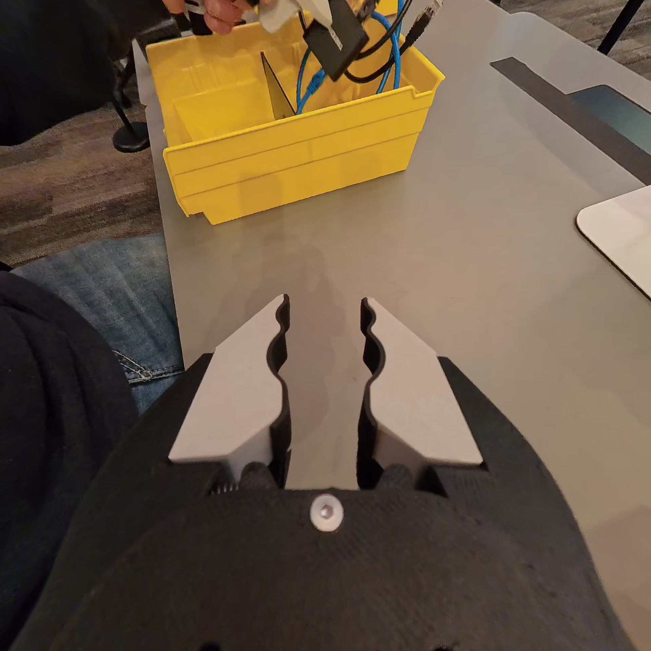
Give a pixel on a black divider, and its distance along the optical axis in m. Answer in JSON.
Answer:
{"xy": [276, 88], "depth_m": 0.337}

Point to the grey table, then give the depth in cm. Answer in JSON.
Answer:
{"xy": [458, 317], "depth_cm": 27.4}

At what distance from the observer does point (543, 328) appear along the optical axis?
0.264 metres

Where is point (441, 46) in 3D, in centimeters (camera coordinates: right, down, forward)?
(21.3, -51.2, 50.2)

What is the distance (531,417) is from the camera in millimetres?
231

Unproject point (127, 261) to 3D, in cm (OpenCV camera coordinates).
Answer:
(-24.1, -7.8, 33.1)

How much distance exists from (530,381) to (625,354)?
9.4 centimetres

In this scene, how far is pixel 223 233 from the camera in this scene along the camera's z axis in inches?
13.16

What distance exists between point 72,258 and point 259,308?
23.1cm

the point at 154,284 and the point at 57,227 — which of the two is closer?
the point at 154,284

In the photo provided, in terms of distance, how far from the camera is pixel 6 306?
0.897 ft

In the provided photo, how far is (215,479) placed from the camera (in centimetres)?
5.9

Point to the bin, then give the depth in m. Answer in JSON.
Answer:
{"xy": [292, 155], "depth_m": 0.287}

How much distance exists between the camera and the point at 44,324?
10.11 inches

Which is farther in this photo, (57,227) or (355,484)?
(57,227)

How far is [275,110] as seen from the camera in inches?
15.23

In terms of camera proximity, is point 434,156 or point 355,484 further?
point 434,156

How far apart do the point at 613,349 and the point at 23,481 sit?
18.24 inches

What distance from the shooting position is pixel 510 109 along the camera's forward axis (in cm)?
41.1

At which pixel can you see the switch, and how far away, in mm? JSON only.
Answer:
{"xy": [334, 38], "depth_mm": 287}
